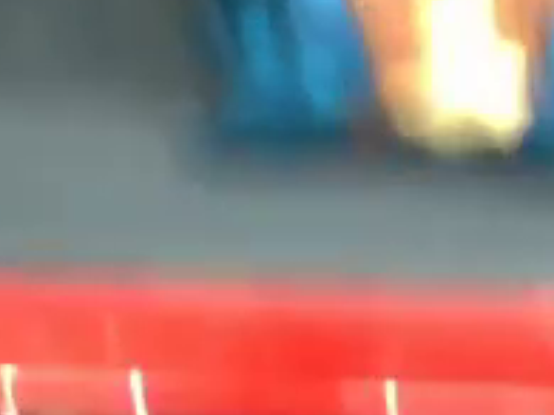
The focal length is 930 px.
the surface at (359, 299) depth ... 314 mm
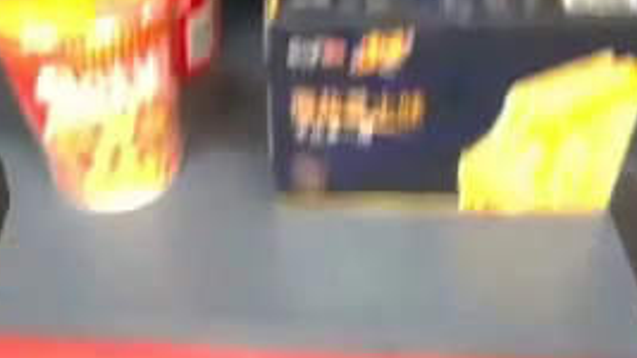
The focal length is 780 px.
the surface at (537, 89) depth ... 338 mm
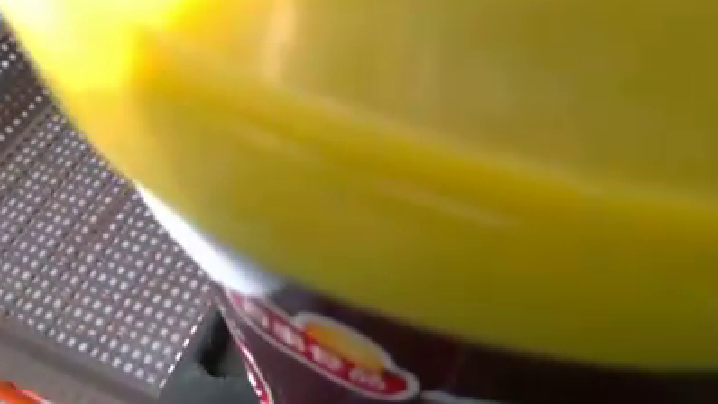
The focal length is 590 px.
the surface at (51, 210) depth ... 492 mm
